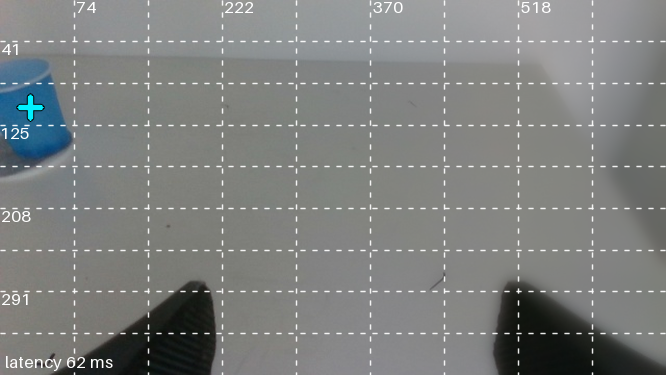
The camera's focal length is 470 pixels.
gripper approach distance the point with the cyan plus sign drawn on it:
30.9 centimeters.
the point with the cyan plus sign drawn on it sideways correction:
27.2 centimeters left.
